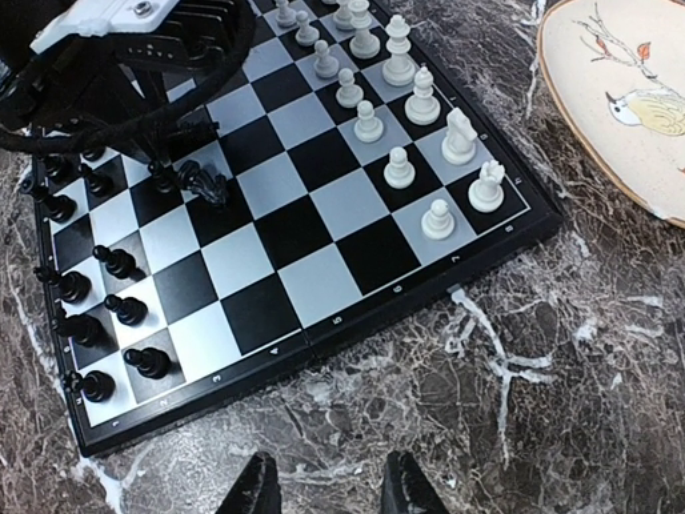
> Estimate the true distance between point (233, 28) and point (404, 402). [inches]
7.1 in
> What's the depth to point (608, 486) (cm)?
17.9 cm
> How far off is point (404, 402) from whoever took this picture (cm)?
21.0 cm
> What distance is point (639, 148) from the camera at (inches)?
8.9 in
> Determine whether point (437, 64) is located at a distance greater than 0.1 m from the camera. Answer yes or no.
yes
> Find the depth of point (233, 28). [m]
0.153 m
